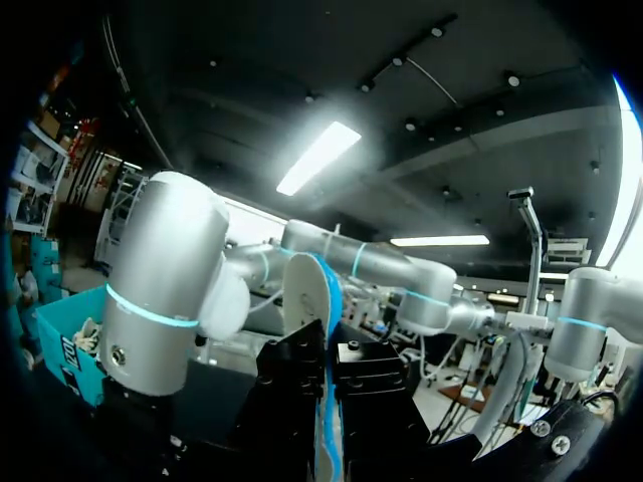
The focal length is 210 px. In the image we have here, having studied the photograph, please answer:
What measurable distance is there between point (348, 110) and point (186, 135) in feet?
9.463

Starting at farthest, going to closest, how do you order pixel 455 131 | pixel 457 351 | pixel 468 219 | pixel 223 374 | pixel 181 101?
pixel 457 351
pixel 468 219
pixel 181 101
pixel 455 131
pixel 223 374

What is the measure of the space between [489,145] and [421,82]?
0.834 metres

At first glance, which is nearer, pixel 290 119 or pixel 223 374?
pixel 223 374

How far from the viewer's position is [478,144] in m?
1.417

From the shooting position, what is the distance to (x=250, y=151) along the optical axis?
3035mm

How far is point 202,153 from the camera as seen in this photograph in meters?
3.294

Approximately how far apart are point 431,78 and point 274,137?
2.132 meters

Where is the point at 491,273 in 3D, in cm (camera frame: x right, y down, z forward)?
(422.6, 69.2, 422.7)

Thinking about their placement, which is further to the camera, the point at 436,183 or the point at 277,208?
the point at 277,208

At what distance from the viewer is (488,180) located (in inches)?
79.78

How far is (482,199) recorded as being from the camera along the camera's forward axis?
2.430m

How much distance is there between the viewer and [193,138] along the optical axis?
284.9 centimetres

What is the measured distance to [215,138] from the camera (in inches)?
110.33

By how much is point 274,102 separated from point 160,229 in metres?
2.574

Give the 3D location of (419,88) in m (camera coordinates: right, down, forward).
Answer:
(0.834, -1.429, 1.391)

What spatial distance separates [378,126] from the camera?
2.036 meters

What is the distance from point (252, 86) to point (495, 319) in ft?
9.270

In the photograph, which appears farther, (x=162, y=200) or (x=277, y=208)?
(x=277, y=208)

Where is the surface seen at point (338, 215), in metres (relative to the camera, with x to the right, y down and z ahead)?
(0.239, -0.688, 4.639)

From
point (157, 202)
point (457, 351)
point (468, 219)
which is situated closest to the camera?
point (157, 202)

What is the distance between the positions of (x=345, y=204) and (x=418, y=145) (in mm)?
2157

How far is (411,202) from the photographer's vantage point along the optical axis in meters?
3.226
